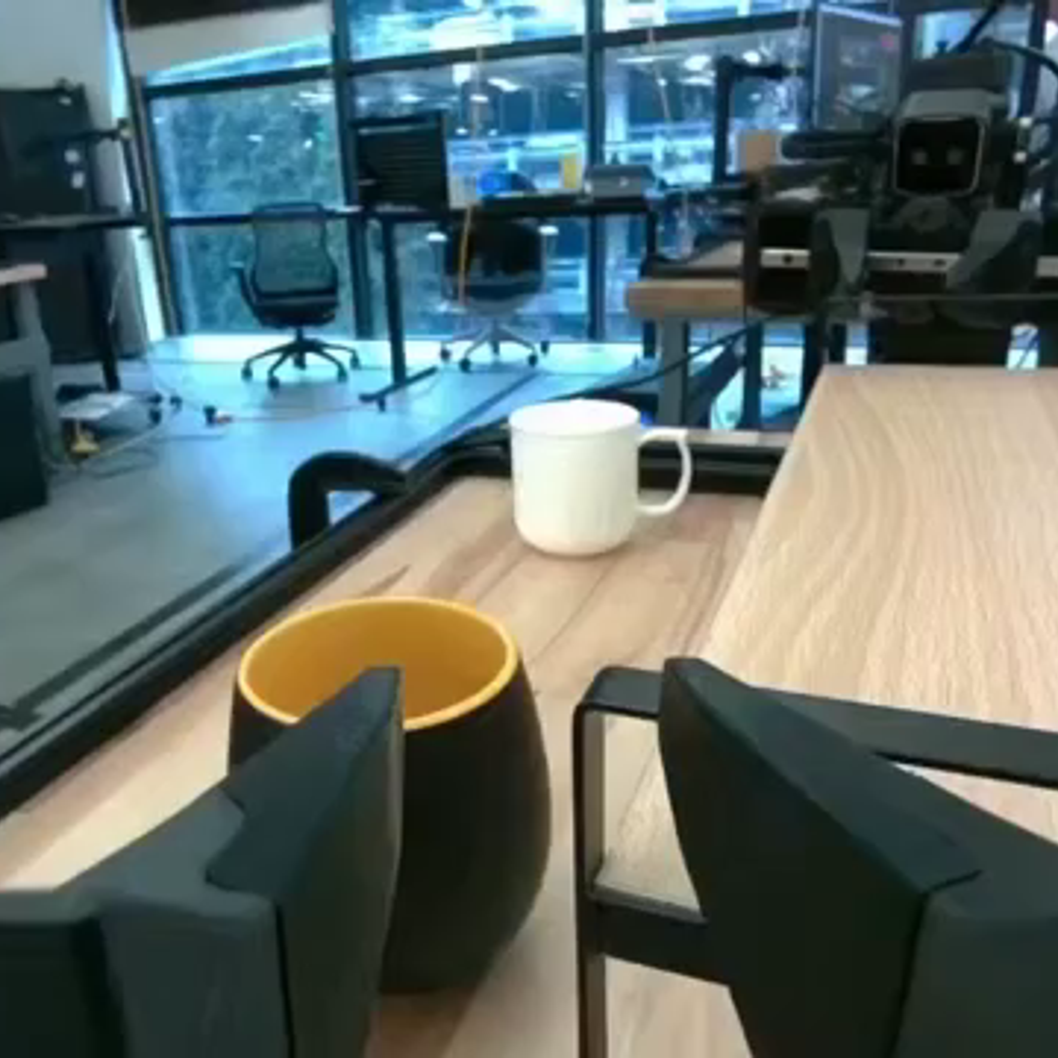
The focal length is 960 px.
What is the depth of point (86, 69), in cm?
530.3
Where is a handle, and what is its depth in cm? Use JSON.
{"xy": [674, 436], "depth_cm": 85.8}
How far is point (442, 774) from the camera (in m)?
0.267
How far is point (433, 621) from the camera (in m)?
0.329
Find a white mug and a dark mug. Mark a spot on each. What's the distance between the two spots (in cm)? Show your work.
White mug: pixel (577, 436), depth ≈ 62.2 cm
Dark mug: pixel (477, 812), depth ≈ 27.6 cm
Offset across the image ≈ 16.6 cm
Depth offset = 62.2 - 27.6 = 34.6 cm
Straight-line distance = √(offset across the image² + depth offset²) = √(16.6² + 34.6²) = 38.4 cm
